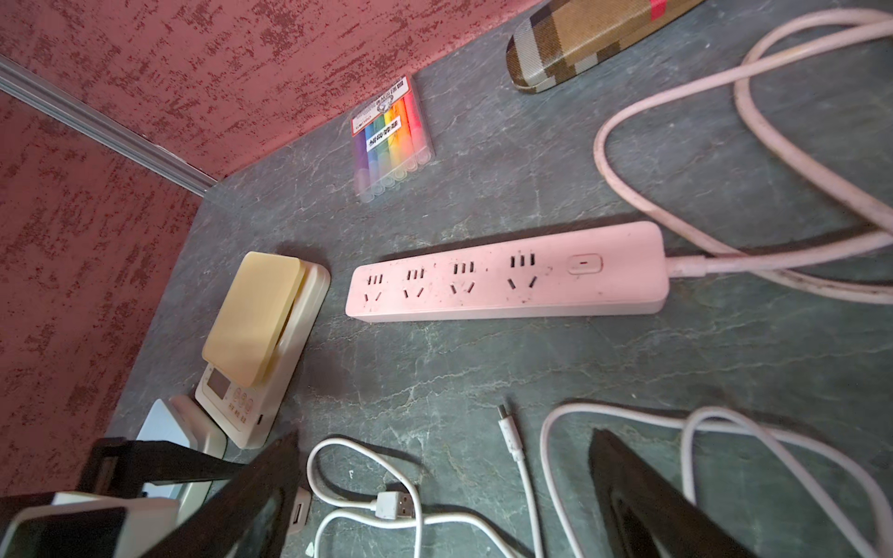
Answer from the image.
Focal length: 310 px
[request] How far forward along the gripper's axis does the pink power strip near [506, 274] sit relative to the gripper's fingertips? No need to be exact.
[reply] 12 cm
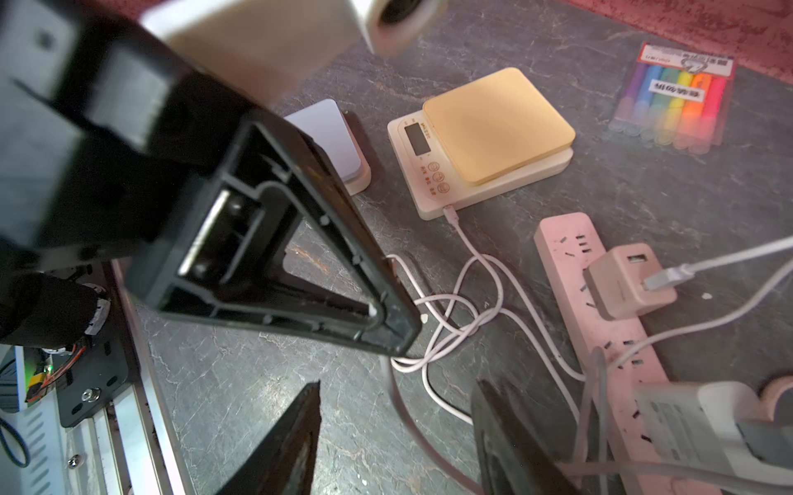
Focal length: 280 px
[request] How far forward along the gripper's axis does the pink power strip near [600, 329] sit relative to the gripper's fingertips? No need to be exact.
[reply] 10 cm
